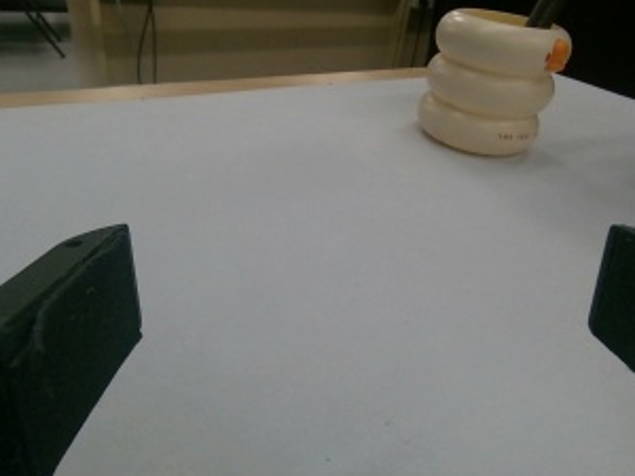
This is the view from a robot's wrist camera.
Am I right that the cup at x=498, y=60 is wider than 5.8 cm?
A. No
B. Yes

B. Yes

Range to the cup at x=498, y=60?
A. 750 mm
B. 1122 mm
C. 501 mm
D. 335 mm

D. 335 mm

